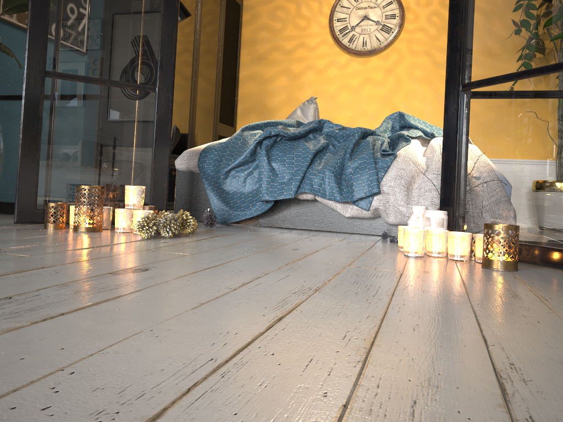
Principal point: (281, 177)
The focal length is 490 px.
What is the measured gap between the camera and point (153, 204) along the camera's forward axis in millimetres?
2311

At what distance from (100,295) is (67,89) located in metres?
1.51

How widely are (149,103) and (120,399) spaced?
77.9 inches

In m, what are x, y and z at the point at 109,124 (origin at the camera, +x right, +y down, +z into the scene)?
(-0.79, -0.24, 2.22)

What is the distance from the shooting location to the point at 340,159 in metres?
2.58

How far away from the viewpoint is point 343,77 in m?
4.82

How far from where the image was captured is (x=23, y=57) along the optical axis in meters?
2.65

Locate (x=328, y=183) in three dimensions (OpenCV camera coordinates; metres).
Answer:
(0.24, 0.03, 2.50)

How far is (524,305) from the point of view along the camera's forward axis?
1017 mm

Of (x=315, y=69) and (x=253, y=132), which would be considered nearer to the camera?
(x=253, y=132)

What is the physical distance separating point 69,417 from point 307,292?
643 mm

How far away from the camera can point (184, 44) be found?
4004 millimetres

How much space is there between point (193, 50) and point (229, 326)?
3711mm

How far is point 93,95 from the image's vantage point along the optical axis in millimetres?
2191

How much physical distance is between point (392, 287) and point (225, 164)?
1.68 metres

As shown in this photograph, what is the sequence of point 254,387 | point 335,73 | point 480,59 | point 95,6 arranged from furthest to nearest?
point 335,73 > point 95,6 > point 480,59 > point 254,387

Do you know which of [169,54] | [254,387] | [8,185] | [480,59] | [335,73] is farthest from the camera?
[335,73]

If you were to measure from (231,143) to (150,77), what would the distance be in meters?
0.64

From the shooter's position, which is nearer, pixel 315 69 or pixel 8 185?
pixel 8 185

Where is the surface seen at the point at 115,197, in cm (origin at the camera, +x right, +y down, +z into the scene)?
(-76, 9, 224)

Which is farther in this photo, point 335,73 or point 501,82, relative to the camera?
point 335,73

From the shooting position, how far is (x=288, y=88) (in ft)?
16.4

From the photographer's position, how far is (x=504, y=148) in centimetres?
175
